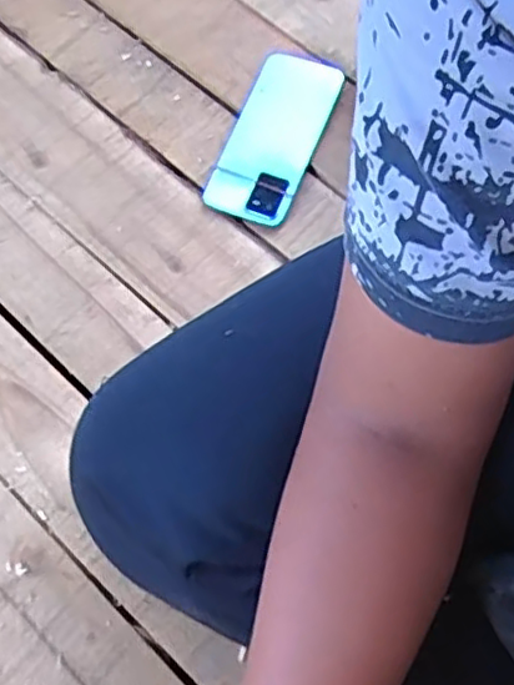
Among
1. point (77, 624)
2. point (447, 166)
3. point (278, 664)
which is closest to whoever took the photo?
point (447, 166)

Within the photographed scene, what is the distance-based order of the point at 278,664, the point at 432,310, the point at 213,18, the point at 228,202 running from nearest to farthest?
the point at 432,310, the point at 278,664, the point at 228,202, the point at 213,18

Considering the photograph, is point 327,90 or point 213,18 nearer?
point 327,90

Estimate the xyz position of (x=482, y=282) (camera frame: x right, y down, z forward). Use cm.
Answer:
(8.7, -2.3, 29.1)

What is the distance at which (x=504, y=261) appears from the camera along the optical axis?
0.28m

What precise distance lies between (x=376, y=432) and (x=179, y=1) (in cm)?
57.8

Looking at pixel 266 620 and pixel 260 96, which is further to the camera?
pixel 260 96

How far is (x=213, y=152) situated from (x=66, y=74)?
0.18 metres

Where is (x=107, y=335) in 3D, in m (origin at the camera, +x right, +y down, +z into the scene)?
(-0.121, -0.006, 0.656)

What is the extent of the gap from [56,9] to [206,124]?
0.769 feet

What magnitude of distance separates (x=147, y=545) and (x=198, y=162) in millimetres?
397

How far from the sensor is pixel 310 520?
36.8cm

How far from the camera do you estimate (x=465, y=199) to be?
10.42 inches

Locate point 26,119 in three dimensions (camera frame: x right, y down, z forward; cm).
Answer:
(-21.4, -21.0, 75.4)

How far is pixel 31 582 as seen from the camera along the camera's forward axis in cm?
59.4

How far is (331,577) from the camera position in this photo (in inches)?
14.04

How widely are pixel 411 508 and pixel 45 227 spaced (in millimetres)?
468

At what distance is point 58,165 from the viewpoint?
729 mm

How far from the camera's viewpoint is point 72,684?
565 millimetres

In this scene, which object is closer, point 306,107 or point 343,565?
point 343,565

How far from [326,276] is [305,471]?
0.14 m

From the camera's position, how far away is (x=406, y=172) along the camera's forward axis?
275 millimetres

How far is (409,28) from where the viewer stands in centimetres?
23.6
